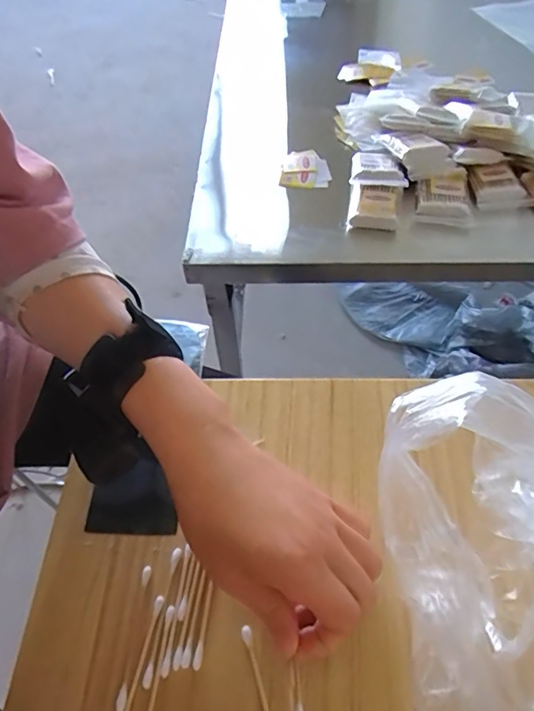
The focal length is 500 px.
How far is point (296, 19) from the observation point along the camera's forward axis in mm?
997

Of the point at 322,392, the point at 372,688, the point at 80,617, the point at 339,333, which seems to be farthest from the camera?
the point at 339,333

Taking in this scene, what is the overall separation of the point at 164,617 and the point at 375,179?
0.495 m

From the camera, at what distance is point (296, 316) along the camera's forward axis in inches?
46.42

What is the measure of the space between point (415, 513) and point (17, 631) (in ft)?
2.520

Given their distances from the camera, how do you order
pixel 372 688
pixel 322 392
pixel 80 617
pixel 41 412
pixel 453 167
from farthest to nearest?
1. pixel 453 167
2. pixel 41 412
3. pixel 322 392
4. pixel 80 617
5. pixel 372 688

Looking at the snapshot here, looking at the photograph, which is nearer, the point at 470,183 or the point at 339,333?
the point at 470,183

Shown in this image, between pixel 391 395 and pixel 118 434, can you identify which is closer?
pixel 118 434

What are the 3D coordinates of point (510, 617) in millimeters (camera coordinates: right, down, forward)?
(133, 143, 274)

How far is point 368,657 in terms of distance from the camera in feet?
0.906

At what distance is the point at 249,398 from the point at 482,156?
17.23 inches

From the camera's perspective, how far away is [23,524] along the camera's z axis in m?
0.855

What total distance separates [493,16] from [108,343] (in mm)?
953

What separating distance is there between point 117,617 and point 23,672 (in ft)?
0.181

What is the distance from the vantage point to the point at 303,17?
0.994 meters

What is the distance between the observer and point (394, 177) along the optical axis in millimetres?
583

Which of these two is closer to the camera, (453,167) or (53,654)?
(53,654)

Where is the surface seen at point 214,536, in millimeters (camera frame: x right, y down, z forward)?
(-27, 91, 252)

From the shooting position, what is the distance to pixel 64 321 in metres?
0.301

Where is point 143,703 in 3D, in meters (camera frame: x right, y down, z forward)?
(-0.066, 0.186, 0.267)

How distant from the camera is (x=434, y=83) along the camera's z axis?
74.1cm

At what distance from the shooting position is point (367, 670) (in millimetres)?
273

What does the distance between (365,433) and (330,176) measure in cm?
40.1
